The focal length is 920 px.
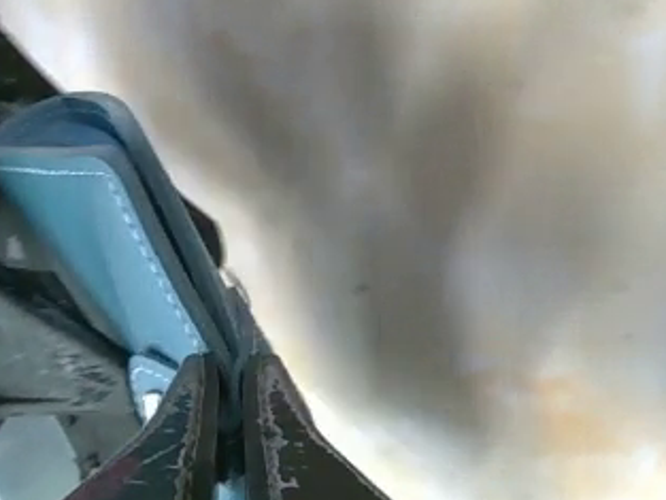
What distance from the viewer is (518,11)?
0.470 feet

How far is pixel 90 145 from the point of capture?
143 mm

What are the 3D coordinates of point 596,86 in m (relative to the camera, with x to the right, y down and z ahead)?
(0.038, -0.024, 0.136)

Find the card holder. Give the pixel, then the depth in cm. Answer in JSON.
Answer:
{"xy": [103, 228], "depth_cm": 14.9}

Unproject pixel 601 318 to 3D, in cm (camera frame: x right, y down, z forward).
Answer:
(4.3, 1.1, 15.2)

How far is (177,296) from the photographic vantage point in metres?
0.143

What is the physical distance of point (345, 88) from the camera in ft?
0.613

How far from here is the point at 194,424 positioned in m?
0.108

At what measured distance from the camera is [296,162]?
0.697 ft

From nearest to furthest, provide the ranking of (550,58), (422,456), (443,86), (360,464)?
(550,58) < (443,86) < (422,456) < (360,464)

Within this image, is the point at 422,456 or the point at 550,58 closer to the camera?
the point at 550,58

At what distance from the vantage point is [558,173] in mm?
149

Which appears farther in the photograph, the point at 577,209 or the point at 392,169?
the point at 392,169

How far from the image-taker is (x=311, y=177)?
0.209 meters

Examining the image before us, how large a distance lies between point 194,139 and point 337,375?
0.249 feet

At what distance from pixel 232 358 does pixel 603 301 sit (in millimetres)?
60

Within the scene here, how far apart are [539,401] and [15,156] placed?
0.340 ft

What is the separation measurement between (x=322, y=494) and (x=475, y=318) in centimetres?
9.4
